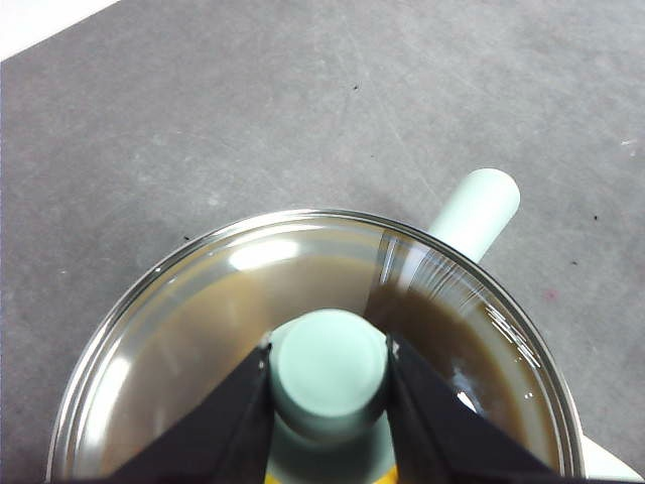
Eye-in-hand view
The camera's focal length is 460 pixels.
The little green knob at column 329, row 364 appears at a camera distance of 107 millimeters.
The spot at pixel column 331, row 375 lies at roughly 105 millimeters from the camera.
The estimated depth of the spot at pixel column 28, row 453 from the camera is 263 millimeters.
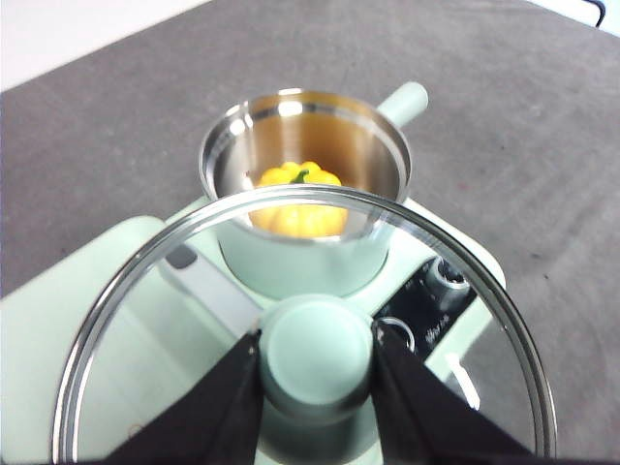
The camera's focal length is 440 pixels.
The spot at pixel column 90, row 416 appears at a camera distance of 264 millimeters.
The spot at pixel column 271, row 205 lies at roughly 183 millimeters from the camera.
The estimated depth of the yellow-orange pumpkin at column 302, row 222 from the camera is 325 millimeters.
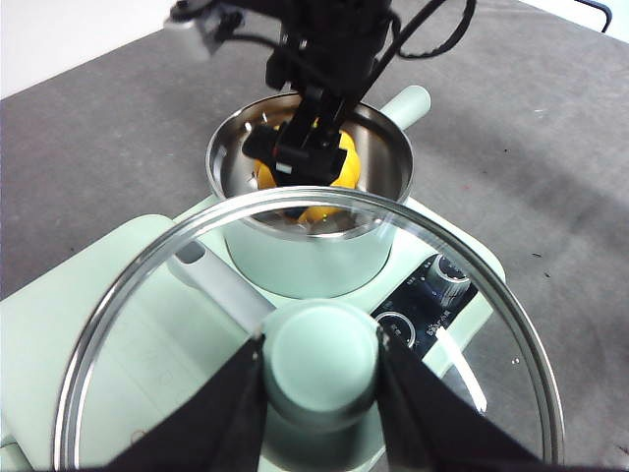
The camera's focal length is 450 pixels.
The spot at pixel column 61, row 80 appears at a camera distance of 620 millimeters.
The spot at pixel column 156, row 159 lies at roughly 529 millimeters from the camera.
The estimated depth of the pot at column 304, row 261 from the camera is 318 millimeters.
